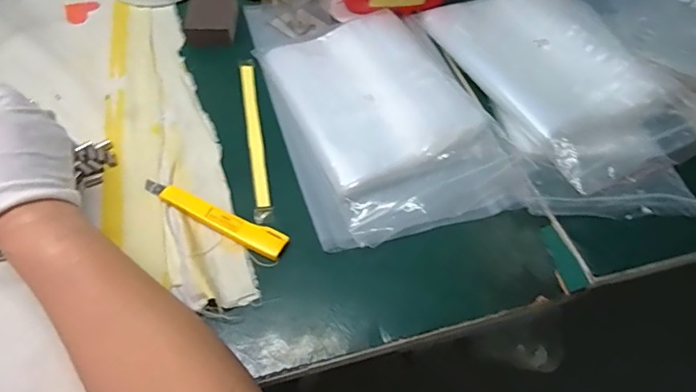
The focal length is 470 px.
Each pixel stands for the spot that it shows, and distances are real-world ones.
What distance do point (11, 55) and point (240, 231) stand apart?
0.335 metres

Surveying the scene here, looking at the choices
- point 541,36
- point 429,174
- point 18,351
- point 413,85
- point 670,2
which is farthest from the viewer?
point 670,2

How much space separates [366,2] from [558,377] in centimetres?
79.1

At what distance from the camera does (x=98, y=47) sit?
1.584 feet

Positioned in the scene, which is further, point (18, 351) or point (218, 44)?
point (218, 44)

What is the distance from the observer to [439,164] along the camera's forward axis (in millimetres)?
408

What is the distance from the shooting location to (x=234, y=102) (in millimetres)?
461

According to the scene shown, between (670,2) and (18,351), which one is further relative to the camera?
(670,2)

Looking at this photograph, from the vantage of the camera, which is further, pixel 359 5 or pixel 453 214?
pixel 359 5

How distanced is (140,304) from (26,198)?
106 mm

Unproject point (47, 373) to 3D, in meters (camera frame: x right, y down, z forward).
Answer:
(-0.199, 0.117, 0.304)

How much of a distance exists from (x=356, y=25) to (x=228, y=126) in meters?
0.178

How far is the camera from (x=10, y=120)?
30.4 cm

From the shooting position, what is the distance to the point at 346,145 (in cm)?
42.6

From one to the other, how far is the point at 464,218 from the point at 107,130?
1.087 ft

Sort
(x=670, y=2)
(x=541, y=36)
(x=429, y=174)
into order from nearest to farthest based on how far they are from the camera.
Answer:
1. (x=429, y=174)
2. (x=541, y=36)
3. (x=670, y=2)

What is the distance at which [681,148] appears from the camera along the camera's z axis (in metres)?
0.463

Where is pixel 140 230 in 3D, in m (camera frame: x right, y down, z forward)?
(-0.170, 0.027, 0.375)

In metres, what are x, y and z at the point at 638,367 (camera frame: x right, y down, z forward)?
(0.502, 0.296, 0.871)

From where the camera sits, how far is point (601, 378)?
35.20 inches

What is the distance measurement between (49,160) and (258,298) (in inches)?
7.02

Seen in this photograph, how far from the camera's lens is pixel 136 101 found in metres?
0.450

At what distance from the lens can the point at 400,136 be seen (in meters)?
0.423
